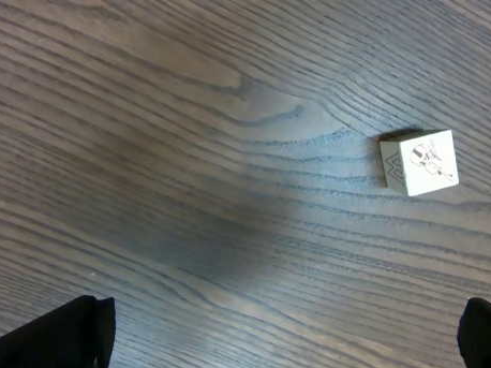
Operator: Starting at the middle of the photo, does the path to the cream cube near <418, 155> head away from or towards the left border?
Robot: away from
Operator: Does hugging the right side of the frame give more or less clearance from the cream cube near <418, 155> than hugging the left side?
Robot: less
